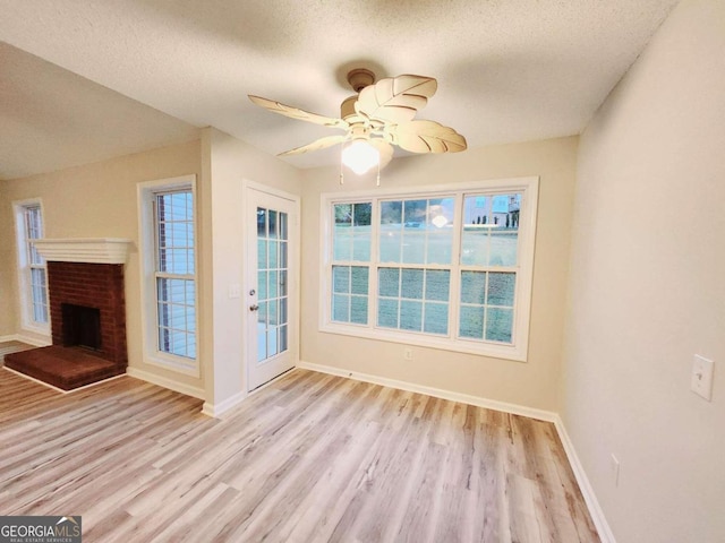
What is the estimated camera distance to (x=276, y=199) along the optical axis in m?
3.02

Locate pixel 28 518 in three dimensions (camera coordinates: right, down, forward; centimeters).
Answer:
(-172, 127, 147)

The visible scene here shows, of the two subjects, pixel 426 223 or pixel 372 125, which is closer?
pixel 372 125

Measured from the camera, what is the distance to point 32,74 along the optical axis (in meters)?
1.74

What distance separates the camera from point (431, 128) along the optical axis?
144cm

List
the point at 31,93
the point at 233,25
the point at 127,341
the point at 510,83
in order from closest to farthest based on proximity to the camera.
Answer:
1. the point at 233,25
2. the point at 510,83
3. the point at 31,93
4. the point at 127,341

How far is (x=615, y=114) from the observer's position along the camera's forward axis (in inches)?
63.1

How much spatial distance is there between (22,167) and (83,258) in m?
1.84

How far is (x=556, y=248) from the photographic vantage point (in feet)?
7.84

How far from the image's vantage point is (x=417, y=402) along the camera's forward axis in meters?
2.76

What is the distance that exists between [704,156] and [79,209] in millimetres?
5219

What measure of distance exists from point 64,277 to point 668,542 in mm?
5468

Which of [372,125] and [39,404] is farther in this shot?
[39,404]

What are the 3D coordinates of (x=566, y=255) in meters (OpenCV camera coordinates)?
(1.69, -0.14, 2.37)

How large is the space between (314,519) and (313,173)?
3.05 meters

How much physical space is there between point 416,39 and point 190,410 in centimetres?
315

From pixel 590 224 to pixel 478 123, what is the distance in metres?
1.06

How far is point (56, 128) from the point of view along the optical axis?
251 centimetres

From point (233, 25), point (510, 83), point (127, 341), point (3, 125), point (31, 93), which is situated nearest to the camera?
point (233, 25)

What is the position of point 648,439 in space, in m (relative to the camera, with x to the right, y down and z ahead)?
(1.15, 0.68, 1.15)

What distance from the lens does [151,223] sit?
3.00 meters

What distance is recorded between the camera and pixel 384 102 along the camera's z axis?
121 centimetres

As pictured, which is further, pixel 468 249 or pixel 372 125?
pixel 468 249
